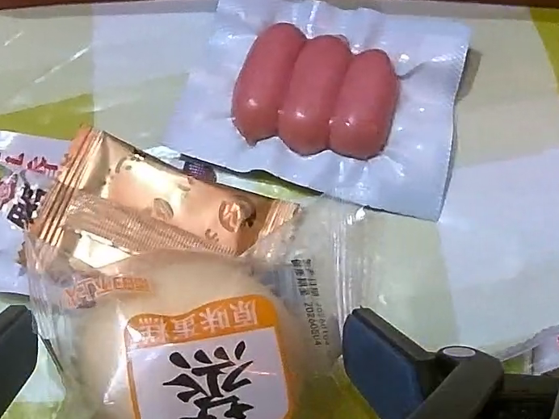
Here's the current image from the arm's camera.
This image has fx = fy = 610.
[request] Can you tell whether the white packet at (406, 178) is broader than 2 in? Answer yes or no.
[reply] Yes.
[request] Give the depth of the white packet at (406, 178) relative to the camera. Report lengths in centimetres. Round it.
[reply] 17 cm.
